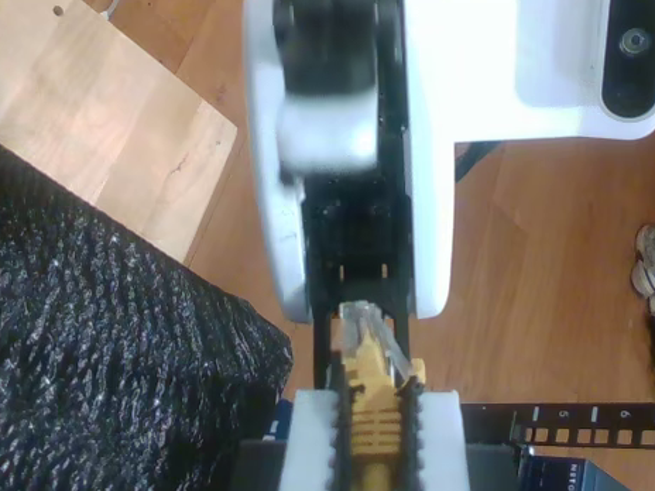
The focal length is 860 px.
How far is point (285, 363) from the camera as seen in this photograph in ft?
2.234

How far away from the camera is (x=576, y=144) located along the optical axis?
9.993 feet

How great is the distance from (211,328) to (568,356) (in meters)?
2.405

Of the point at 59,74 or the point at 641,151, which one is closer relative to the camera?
the point at 59,74

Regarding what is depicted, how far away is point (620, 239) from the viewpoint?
3.196 metres

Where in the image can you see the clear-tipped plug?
(370, 361)

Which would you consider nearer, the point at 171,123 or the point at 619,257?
the point at 171,123

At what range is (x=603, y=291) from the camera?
306.1 centimetres

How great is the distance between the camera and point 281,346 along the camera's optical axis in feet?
2.227

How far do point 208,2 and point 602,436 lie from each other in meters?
1.622

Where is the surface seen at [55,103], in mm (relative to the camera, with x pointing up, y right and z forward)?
(109, -208, 679)

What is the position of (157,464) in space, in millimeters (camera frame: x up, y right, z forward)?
(-146, -113, 588)

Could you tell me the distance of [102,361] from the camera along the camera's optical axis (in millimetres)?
566

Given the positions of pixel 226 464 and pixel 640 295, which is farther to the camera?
pixel 640 295

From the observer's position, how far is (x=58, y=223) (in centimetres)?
55.5

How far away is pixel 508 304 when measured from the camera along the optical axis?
2622 millimetres

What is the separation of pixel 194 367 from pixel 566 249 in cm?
247.0

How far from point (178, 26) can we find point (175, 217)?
125.3 cm
